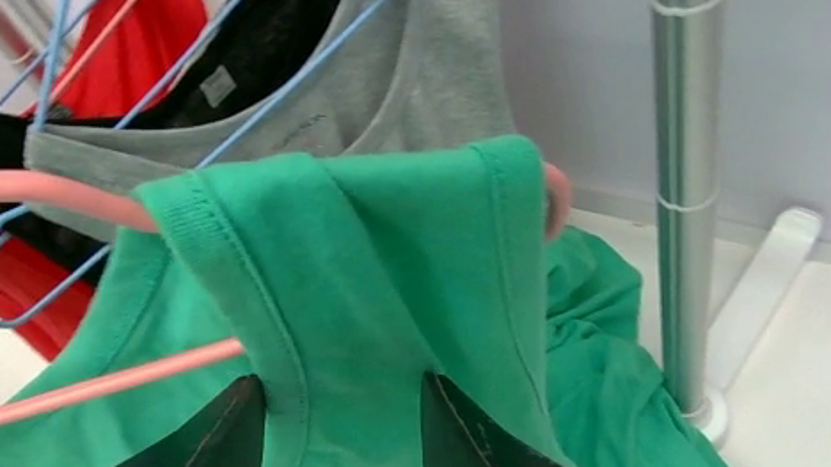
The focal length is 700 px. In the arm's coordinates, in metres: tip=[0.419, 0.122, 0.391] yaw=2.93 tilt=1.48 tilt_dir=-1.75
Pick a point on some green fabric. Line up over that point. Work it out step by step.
Green fabric: at (361, 272)
Spot straight below the gripper: (346, 405)
Offset right in the image ≈ 0.012 m
Offset up in the image ≈ 0.014 m
Image right, in the arm's axes = (cos(yaw), sin(yaw)) = (cos(2.93), sin(2.93)) = (-0.978, 0.210)
Image up, in the arm's axes = (-sin(yaw), cos(yaw)) = (-0.210, -0.978)
Move = offset right · image right + offset up · image up = 0.012 · (-0.978, 0.210) + 0.014 · (-0.210, -0.978) = (-0.015, -0.011) m
New position = tip + move = (0.419, 0.122) + (-0.015, -0.011) = (0.404, 0.111) m
Length of the move = √((-0.015)² + (-0.011)²) = 0.019 m
Lined up already (within 0.02 m)? 0.019 < 0.02, so yes
